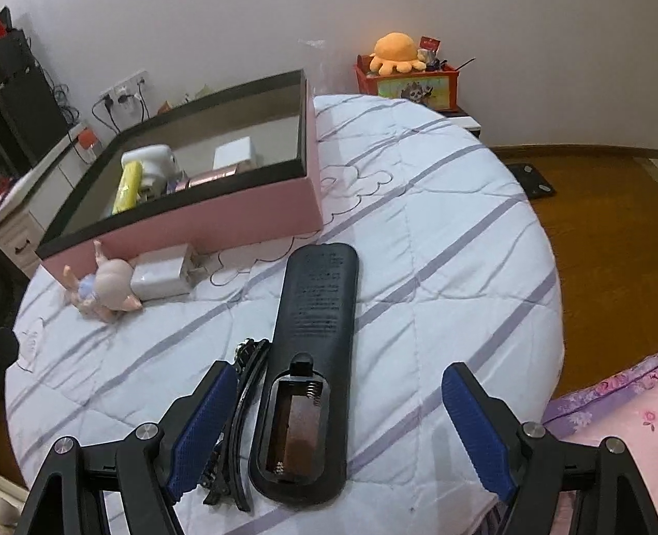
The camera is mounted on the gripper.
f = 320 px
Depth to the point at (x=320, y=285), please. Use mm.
Roughly 182 mm from the viewpoint.
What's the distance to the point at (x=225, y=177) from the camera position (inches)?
Approximately 8 in.
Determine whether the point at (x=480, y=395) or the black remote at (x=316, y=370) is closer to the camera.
The point at (x=480, y=395), I think.
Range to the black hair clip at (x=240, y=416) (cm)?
The black hair clip at (x=240, y=416) sits about 14 cm away.
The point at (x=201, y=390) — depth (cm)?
That's 9 cm.
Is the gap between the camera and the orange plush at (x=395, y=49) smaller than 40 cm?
No.
